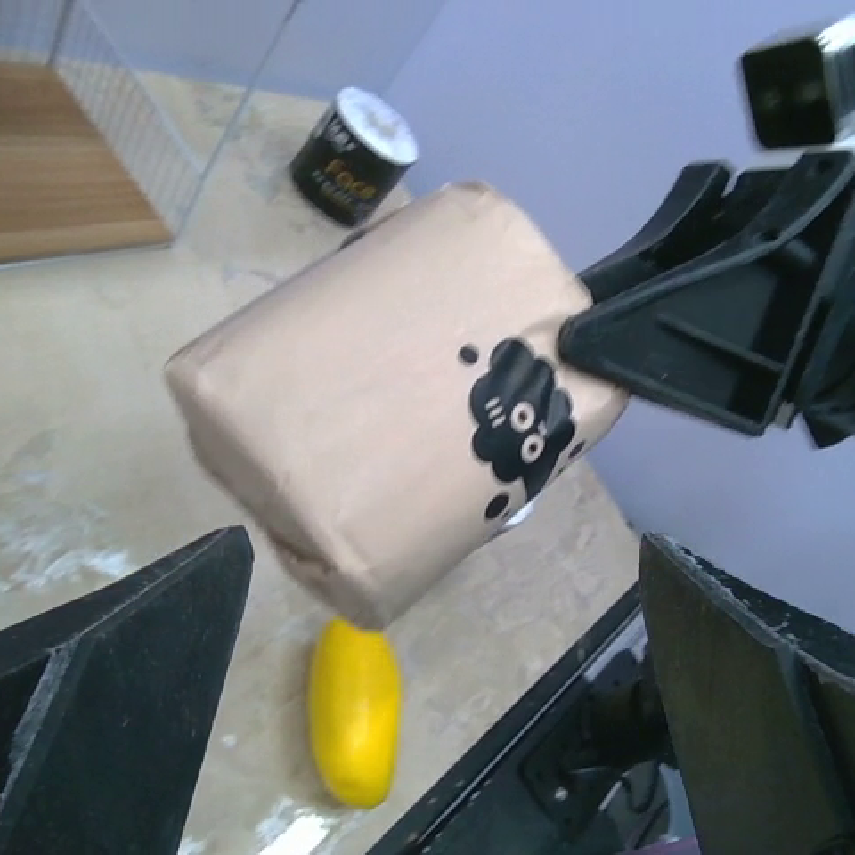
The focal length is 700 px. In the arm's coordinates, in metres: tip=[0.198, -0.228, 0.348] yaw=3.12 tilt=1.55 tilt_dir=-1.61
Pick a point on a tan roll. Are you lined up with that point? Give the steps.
Tan roll: pixel (399, 401)
Going straight down, the gripper lands at: (65, 822)
Offset right in the image ≈ -0.003 m
Offset up in the image ≈ 0.055 m
Image right, in the arm's axes = (cos(yaw), sin(yaw)) = (cos(3.12), sin(3.12)) = (-1.000, 0.022)
Image up, in the arm's axes = (-sin(yaw), cos(yaw)) = (-0.022, -1.000)
Move = offset right × image right + offset up × image up = -0.003 × (-1.000, 0.022) + 0.055 × (-0.022, -1.000) = (0.002, -0.055) m
New position = tip + move = (0.198, -0.228) + (0.002, -0.055) = (0.200, -0.283) m
Distance to move = √(0.002² + (-0.055)²) = 0.055 m
Lined up (within 0.02 m)? 0.055 ≥ 0.02, so no
